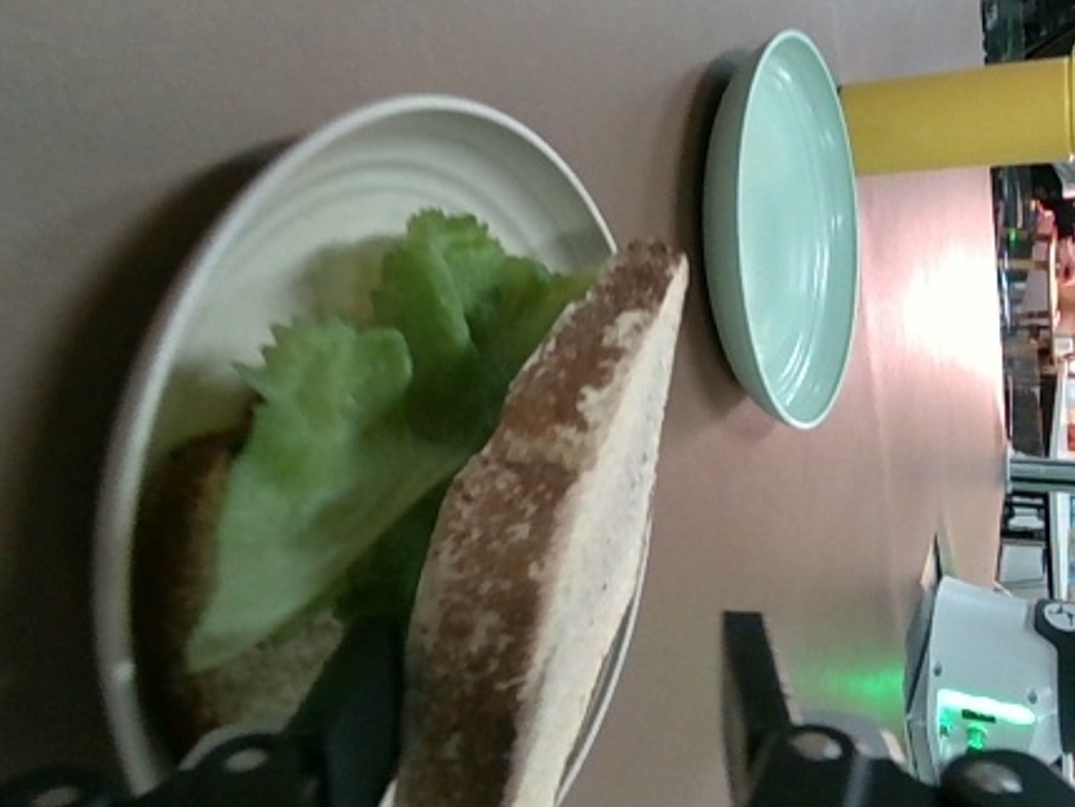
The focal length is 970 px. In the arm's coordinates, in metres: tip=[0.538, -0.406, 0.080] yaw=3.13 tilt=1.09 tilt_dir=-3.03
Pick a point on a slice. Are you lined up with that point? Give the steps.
Slice: pixel (532, 570)
Where the gripper would land if lowered vertically: (564, 660)
Error right in the picture: about -0.020 m
Error up in the picture: about 0.021 m
Picture right, in the arm's axes = (cos(yaw), sin(yaw)) = (cos(3.13), sin(3.13)) = (-1.000, 0.012)
Picture up, in the arm's axes = (-sin(yaw), cos(yaw)) = (-0.012, -1.000)
Move = error right * picture right + error up * picture up = -0.020 * (-1.000, 0.012) + 0.021 * (-0.012, -1.000) = (0.020, -0.021) m
Target = tip + move = (0.538, -0.406) + (0.020, -0.021) = (0.558, -0.427) m
Distance to move = sqrt(0.020^2 + (-0.021)^2) = 0.029 m
Lined up (within 0.02 m)? 0.029 >= 0.02, so no
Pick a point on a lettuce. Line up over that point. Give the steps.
Lettuce: pixel (372, 414)
Where the gripper would land if lowered vertically: (564, 660)
Error right in the picture: about 0.006 m, ignoring height (the point only appears left of the landing spot because of the viewpoint)
Error up in the picture: about 0.040 m
Picture right, in the arm's axes = (cos(yaw), sin(yaw)) = (cos(3.13), sin(3.13)) = (-1.000, 0.012)
Picture up, in the arm's axes = (-sin(yaw), cos(yaw)) = (-0.012, -1.000)
Move = error right * picture right + error up * picture up = 0.006 * (-1.000, 0.012) + 0.040 * (-0.012, -1.000) = (-0.006, -0.040) m
Target = tip + move = (0.538, -0.406) + (-0.006, -0.040) = (0.532, -0.446) m
Distance to move = sqrt((-0.006)^2 + (-0.040)^2) = 0.040 m
Lined up to begin with (within 0.02 m)? 0.040 >= 0.02, so no
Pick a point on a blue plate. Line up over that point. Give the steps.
Blue plate: pixel (778, 189)
Where the gripper would land if lowered vertically: (564, 660)
Error right in the picture: about 0.364 m
Error up in the picture: about 0.127 m
Picture right, in the arm's axes = (cos(yaw), sin(yaw)) = (cos(3.13), sin(3.13)) = (-1.000, 0.012)
Picture up, in the arm's axes = (-sin(yaw), cos(yaw)) = (-0.012, -1.000)
Move = error right * picture right + error up * picture up = 0.364 * (-1.000, 0.012) + 0.127 * (-0.012, -1.000) = (-0.366, -0.123) m
Target = tip + move = (0.538, -0.406) + (-0.366, -0.123) = (0.172, -0.529) m
Distance to move = sqrt((-0.366)^2 + (-0.123)^2) = 0.386 m
Lined up to begin with (within 0.02 m)? 0.386 >= 0.02, so no
